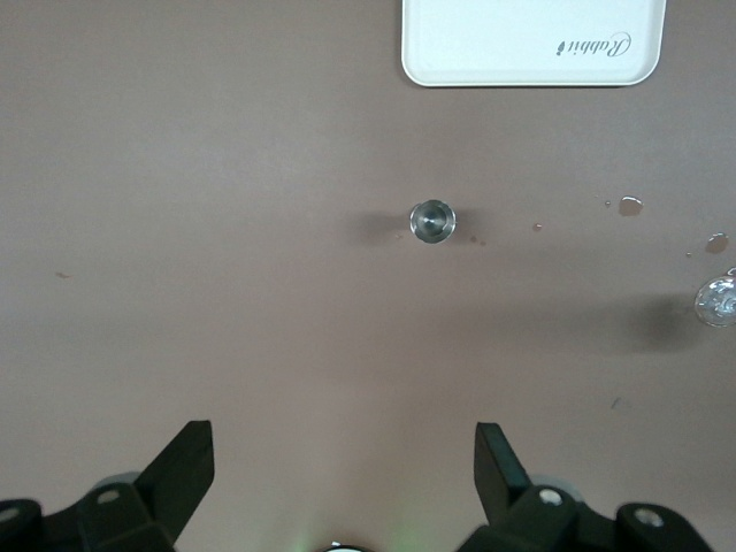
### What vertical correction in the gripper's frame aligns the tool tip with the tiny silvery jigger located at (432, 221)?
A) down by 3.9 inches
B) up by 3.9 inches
B

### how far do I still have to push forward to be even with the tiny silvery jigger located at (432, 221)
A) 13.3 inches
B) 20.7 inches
A

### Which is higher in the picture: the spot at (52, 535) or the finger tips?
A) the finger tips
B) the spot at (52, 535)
A

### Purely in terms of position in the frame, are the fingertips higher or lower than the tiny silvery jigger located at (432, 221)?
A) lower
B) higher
A

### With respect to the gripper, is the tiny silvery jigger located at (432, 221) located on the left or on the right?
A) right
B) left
A

